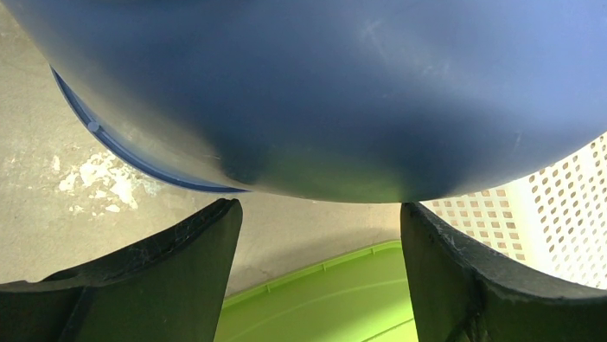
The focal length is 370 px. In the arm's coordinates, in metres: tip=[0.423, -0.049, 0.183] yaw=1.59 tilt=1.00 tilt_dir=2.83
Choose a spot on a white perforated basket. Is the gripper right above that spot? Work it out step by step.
White perforated basket: pixel (571, 219)
Spot straight below the gripper: (233, 189)
Error right in the picture ~ 0.279 m
Error up in the picture ~ -0.027 m
Picture right, in the arm's axes = (cos(yaw), sin(yaw)) = (cos(1.59), sin(1.59)) = (-0.019, 1.000)
Picture up, in the arm's axes = (-sin(yaw), cos(yaw)) = (-1.000, -0.019)
Move = error right * picture right + error up * picture up = 0.279 * (-0.019, 1.000) + (-0.027) * (-1.000, -0.019) = (0.022, 0.280) m
Goal = tip + move = (0.423, -0.049) + (0.022, 0.280) = (0.445, 0.231) m
Length of the move = sqrt(0.022**2 + 0.280**2) = 0.281 m
Lined up (within 0.02 m)? 0.281 >= 0.02, so no
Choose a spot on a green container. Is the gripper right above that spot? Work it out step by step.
Green container: pixel (336, 306)
Spot straight below the gripper: (233, 189)
Error right in the picture ~ 0.067 m
Error up in the picture ~ -0.085 m
Picture right, in the arm's axes = (cos(yaw), sin(yaw)) = (cos(1.59), sin(1.59)) = (-0.019, 1.000)
Picture up, in the arm's axes = (-sin(yaw), cos(yaw)) = (-1.000, -0.019)
Move = error right * picture right + error up * picture up = 0.067 * (-0.019, 1.000) + (-0.085) * (-1.000, -0.019) = (0.084, 0.069) m
Goal = tip + move = (0.423, -0.049) + (0.084, 0.069) = (0.507, 0.020) m
Length of the move = sqrt(0.084**2 + 0.069**2) = 0.109 m
Lined up (within 0.02 m)? 0.109 >= 0.02, so no
